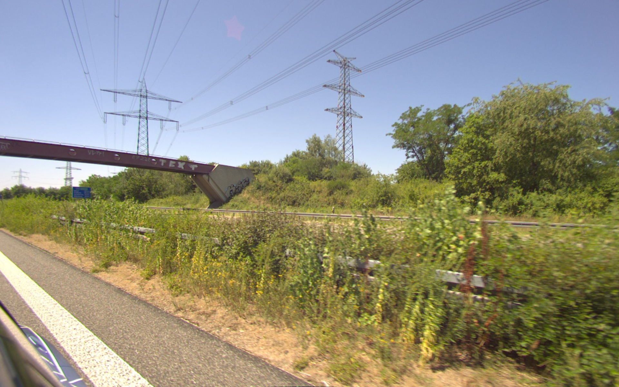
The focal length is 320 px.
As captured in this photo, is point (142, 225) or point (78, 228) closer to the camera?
point (142, 225)

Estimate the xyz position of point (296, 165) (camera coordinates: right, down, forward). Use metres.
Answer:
(-1.72, -5.83, 70.81)

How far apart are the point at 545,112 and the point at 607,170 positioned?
5997 millimetres

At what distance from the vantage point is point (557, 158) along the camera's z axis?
2321cm

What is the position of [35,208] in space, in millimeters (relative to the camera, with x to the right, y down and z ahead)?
(-14174, 833, 16955)

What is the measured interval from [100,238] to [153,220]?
2983mm

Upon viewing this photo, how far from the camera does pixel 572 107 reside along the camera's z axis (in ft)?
83.2

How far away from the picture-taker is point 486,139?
87.3ft

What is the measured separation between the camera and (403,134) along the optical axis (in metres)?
41.7

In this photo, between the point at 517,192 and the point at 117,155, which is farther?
the point at 117,155

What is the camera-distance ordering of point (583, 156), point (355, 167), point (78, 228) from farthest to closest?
point (355, 167) > point (583, 156) > point (78, 228)

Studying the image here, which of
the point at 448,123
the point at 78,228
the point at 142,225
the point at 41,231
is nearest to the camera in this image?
the point at 142,225

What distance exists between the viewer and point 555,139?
90.0 ft

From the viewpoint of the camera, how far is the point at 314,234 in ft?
52.6

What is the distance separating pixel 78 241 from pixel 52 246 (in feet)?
2.81

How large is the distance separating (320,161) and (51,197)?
58.6m

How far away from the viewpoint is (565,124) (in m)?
22.5

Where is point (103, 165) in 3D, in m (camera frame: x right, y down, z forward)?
(-23.05, -2.94, 36.95)

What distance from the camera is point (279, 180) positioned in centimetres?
4787

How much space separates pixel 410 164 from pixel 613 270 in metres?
51.6

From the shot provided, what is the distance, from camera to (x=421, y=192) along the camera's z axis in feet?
103

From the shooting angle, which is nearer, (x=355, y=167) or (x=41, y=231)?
(x=41, y=231)

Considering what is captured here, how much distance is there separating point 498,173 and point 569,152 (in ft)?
15.5
